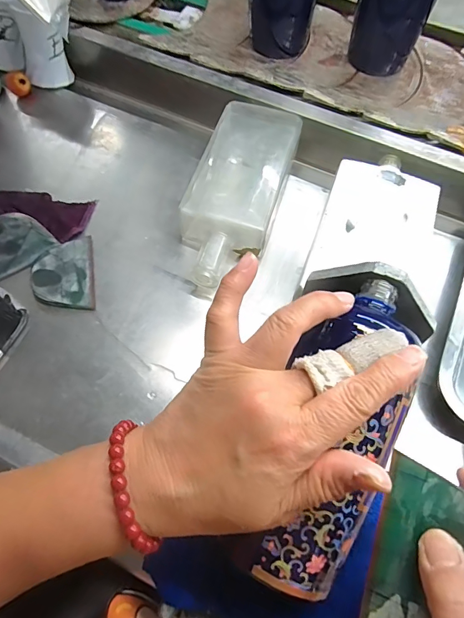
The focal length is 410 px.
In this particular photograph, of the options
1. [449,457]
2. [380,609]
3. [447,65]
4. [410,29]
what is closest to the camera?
[380,609]

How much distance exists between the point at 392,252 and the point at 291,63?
0.996 feet

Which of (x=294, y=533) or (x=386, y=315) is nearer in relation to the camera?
(x=294, y=533)

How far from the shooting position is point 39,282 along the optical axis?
40.2 cm

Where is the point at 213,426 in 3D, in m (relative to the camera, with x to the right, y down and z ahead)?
(-0.009, 0.056, 0.197)

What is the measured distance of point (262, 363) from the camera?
0.206 m

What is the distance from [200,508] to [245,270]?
4.65 inches

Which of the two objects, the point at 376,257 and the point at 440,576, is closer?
the point at 440,576

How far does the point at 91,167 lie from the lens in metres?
0.486

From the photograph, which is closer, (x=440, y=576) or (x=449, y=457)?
(x=440, y=576)

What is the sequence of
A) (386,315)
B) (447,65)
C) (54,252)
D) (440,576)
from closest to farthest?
(440,576)
(386,315)
(54,252)
(447,65)

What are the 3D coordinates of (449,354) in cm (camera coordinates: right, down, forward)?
(19.1, 4.0, 36.5)

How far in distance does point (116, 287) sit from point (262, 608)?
0.958 ft

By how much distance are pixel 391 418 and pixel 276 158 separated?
0.996ft

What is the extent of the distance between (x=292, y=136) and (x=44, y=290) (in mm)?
306

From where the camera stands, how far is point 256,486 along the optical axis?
7.30 inches

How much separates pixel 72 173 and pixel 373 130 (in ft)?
1.147

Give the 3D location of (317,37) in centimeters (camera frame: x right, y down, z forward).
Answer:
(11.4, -36.3, 55.2)

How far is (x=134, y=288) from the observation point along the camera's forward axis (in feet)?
1.358

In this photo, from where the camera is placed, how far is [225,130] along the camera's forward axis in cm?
45.2

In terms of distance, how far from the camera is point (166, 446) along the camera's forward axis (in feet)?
0.671

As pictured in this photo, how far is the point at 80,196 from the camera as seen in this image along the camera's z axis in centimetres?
46.2

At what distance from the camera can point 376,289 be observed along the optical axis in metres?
0.280
